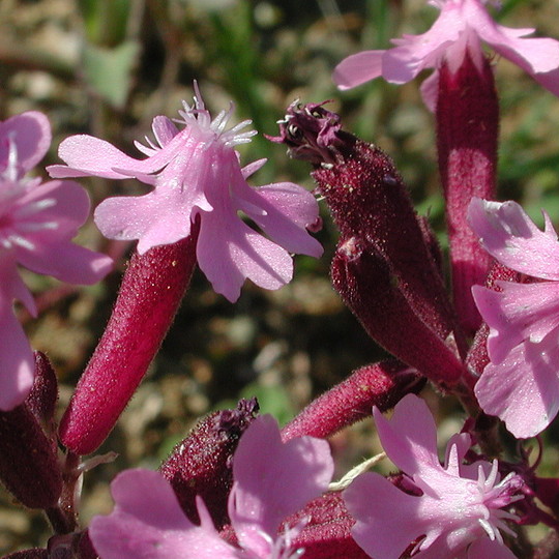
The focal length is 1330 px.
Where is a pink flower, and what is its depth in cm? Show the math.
Pixel: (204, 196)
Endpoints: (69, 138), (320, 254)
Apparent size = √((320 − 69)² + (254 − 138)²) = 277 px
Actual size ≈ 1.4 cm
Distance from the camera = focal length × actual size ÷ apparent size = 1330 × 1.4 ÷ 277 = 6.7 cm
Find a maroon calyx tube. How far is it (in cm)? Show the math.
Pixel: (466, 169)
Endpoints: (466, 53), (468, 332)
Apparent size = √((468 − 466)² + (332 − 53)²) = 279 px
Actual size ≈ 1.6 cm
Distance from the camera = focal length × actual size ÷ apparent size = 1330 × 1.6 ÷ 279 = 7.6 cm
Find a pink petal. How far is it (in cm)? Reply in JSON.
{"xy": [153, 524], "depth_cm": 6.0}
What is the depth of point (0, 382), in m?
0.058
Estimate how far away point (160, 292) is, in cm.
6.8
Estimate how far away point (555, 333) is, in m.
0.064
